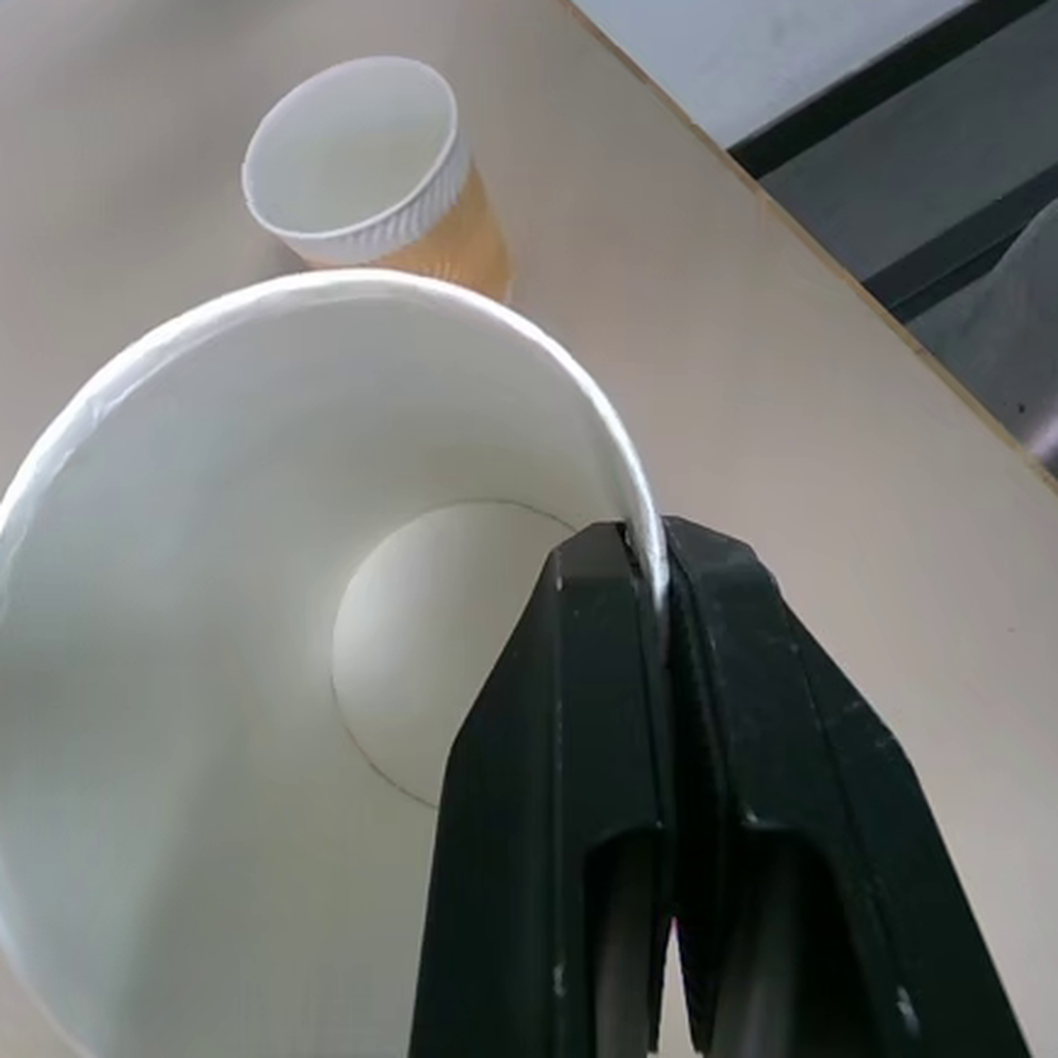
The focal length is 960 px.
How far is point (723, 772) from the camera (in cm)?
6.3
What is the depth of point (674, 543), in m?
0.083
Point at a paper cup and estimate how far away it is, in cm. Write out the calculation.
Pixel: (356, 171)
Endpoints: (252, 143), (480, 183)
Apparent span = √((480 - 252)² + (183 - 143)²) = 231 px
Actual span ≈ 7.2 cm
Distance from the camera = focal length · actual span / apparent span = 960 · 7.2 / 231 = 29.9 cm
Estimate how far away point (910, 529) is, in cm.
28.3
